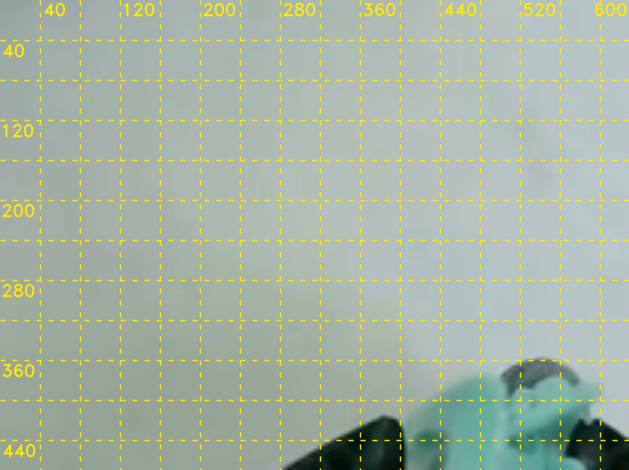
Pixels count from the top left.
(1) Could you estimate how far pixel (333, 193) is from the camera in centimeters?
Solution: 31.8 cm
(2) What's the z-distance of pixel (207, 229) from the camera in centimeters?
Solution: 32.8 cm
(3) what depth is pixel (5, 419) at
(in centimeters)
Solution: 32.8 cm
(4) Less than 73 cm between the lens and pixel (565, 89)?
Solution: yes
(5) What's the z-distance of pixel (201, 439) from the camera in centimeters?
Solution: 30.6 cm
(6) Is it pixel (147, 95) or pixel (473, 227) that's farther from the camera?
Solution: pixel (147, 95)
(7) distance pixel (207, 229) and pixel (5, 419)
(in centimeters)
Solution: 9.5 cm
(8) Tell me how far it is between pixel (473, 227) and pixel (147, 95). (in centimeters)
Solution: 13.2 cm
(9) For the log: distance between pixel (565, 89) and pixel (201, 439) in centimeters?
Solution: 17.0 cm
